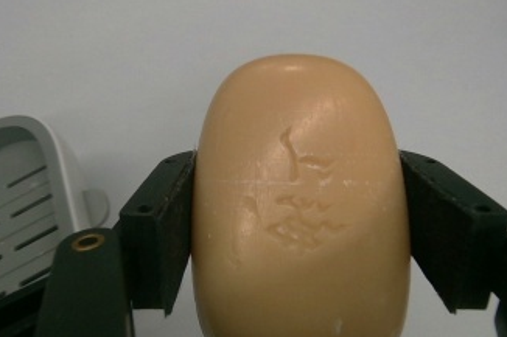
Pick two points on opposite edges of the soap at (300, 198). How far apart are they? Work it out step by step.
Actual size ≈ 5.2 cm
Endpoints: (195, 198), (405, 198)
Size in pixels = 405 - 195 = 210 px
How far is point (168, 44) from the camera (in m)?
0.263
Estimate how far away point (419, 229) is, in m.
0.083
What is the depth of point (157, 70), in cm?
24.9
